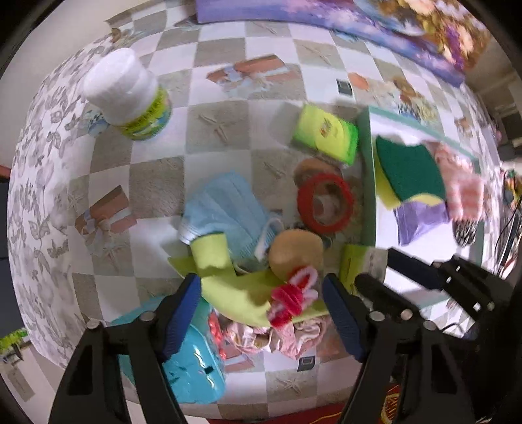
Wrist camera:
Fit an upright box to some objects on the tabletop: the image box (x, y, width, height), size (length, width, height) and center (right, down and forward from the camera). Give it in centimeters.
- blue face mask: [178, 172, 105, 99]; [8.4, 7.2, 2.4]; [-2.4, 0.7, 17.5] cm

